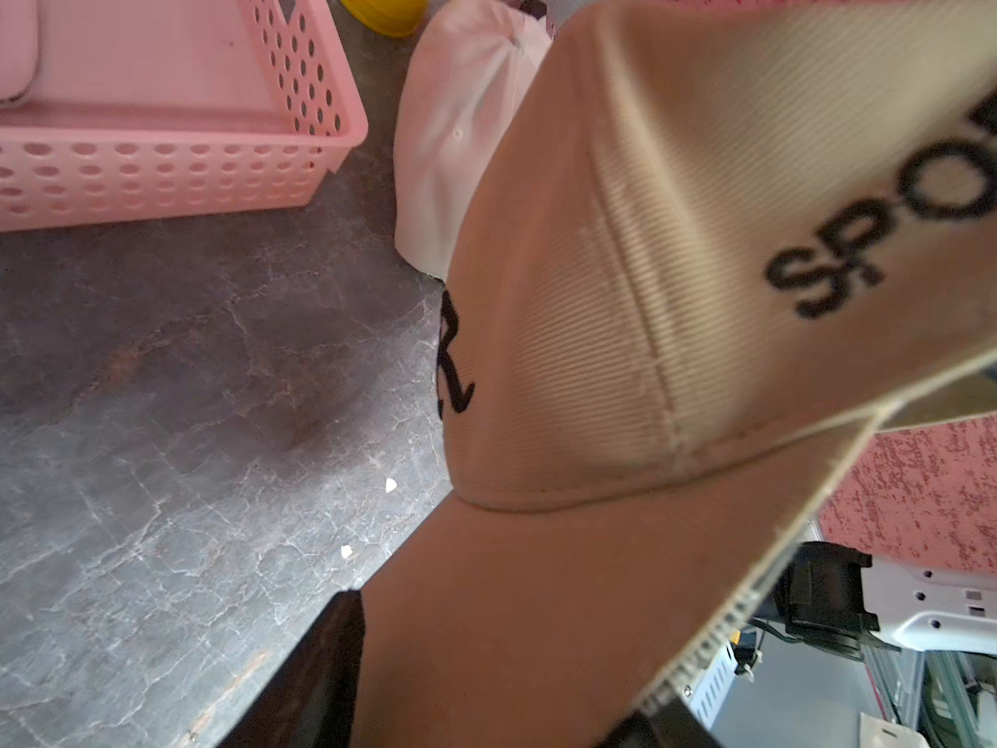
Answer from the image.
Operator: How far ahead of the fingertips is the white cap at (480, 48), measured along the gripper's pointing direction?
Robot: 281 mm more.
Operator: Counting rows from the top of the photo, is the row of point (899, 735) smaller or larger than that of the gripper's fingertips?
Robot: The row number is larger for point (899, 735).
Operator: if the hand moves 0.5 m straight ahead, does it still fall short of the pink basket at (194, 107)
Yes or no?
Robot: No.
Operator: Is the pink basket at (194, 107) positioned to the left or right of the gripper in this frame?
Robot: Left, I think.
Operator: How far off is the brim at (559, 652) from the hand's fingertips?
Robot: roughly 29 mm
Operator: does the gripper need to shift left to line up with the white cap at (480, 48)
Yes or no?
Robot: No.
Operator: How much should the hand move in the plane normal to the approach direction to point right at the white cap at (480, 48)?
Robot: In gripper coordinates, pointing the fingers straight at the white cap at (480, 48) calls for a shift of 10 mm to the right and 142 mm up.
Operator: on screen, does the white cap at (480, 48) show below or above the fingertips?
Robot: The white cap at (480, 48) appears above the fingertips in the picture.
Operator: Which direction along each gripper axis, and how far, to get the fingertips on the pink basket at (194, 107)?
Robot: You'd move 175 mm to the left, 108 mm up and 251 mm forward.
